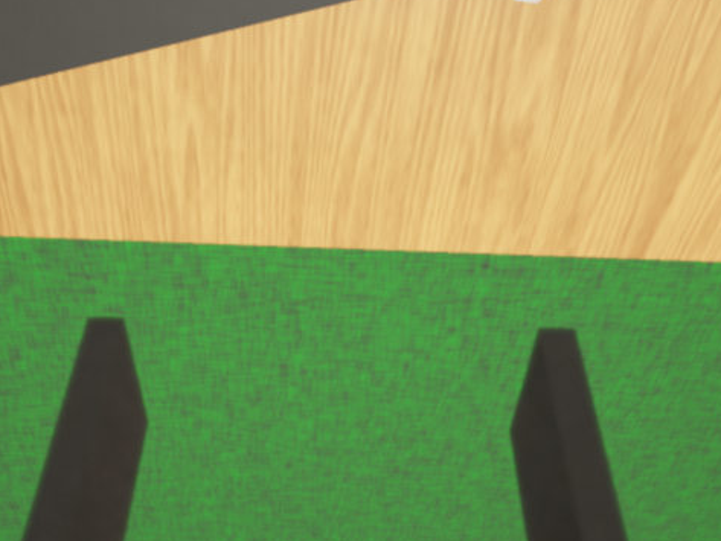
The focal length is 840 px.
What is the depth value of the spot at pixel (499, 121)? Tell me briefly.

Maybe 0.456 meters.

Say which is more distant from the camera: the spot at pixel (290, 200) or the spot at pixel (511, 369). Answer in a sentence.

It's the spot at pixel (511, 369).

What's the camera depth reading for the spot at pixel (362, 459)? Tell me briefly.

2.080 meters.

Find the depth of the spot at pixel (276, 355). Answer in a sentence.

It's 1.802 meters away.

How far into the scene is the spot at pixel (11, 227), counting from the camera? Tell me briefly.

About 0.486 meters.

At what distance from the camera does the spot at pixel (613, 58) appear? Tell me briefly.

Close to 0.435 meters.

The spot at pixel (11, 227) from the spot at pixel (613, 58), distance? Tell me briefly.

0.347 meters

